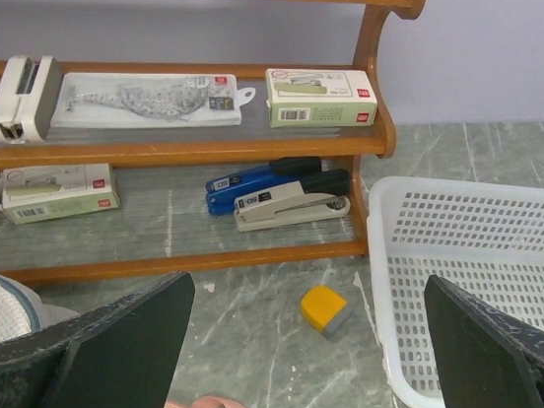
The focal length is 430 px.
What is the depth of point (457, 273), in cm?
55.5
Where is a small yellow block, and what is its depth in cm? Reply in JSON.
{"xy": [321, 304], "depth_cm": 48.1}
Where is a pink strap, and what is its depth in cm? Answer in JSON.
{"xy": [205, 405], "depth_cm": 41.3}
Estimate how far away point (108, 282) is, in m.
0.479
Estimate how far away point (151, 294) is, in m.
0.116
